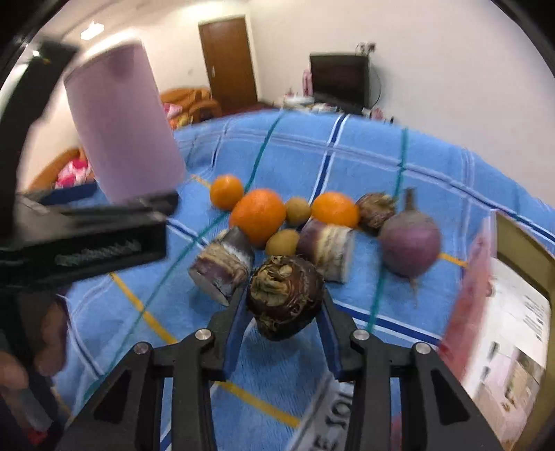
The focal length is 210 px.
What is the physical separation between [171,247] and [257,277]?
11.7 centimetres

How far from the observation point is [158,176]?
0.243m

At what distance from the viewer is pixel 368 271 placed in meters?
0.154

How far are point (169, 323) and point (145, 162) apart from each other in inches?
8.03

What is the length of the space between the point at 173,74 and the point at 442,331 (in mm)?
4433

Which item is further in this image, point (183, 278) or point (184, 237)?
point (184, 237)

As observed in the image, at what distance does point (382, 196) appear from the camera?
175mm

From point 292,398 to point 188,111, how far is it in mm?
3478

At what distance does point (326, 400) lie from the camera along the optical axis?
3.76 inches

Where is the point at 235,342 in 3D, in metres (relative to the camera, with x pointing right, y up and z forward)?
(-0.020, -0.046, 0.087)

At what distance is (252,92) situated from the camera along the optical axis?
136.55 inches

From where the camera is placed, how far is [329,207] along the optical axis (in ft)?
0.544

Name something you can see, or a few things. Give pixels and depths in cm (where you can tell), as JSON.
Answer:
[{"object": "open gold tin box", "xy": [520, 250]}, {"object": "printed label", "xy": [323, 416], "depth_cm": 8.9}, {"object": "tumbler", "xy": [125, 128], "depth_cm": 17.9}, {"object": "purple turnip", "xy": [409, 245], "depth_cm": 12.5}, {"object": "blue checked cloth", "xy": [347, 153], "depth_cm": 20.8}]

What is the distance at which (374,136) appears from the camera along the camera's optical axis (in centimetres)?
20.0

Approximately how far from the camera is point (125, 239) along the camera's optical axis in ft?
0.246

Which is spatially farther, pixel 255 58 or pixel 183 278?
pixel 255 58

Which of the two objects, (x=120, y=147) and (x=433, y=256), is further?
(x=120, y=147)

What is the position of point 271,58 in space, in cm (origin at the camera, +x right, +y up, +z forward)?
(-12.0, 279.5, 242.4)
